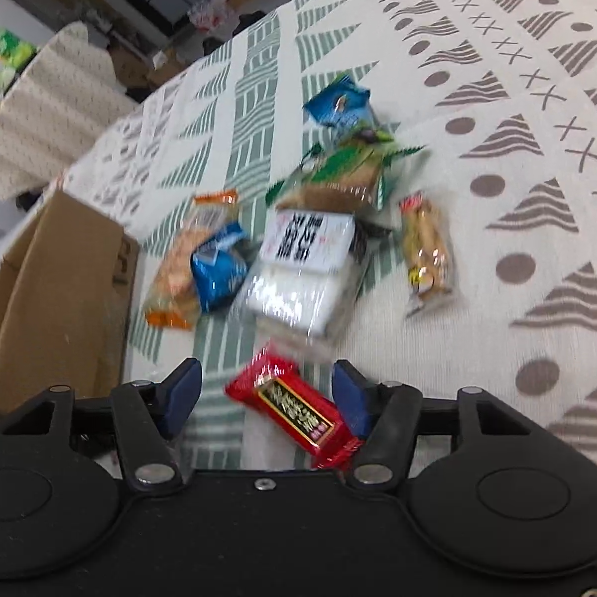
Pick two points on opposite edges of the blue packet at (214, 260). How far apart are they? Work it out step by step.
Real span ≈ 3.6 cm
Edges: (202, 243), (237, 290)
Span in the image = √((237 - 202)² + (290 - 243)²) = 59 px
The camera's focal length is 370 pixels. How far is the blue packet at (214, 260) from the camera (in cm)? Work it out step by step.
Depth = focal length × real span / span in the image = 370 × 3.6 / 59 = 22.6 cm
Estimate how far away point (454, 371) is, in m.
0.13
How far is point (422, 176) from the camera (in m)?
0.18
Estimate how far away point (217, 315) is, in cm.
22.7
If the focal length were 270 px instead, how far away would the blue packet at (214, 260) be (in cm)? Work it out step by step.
Depth = focal length × real span / span in the image = 270 × 3.6 / 59 = 16.5 cm
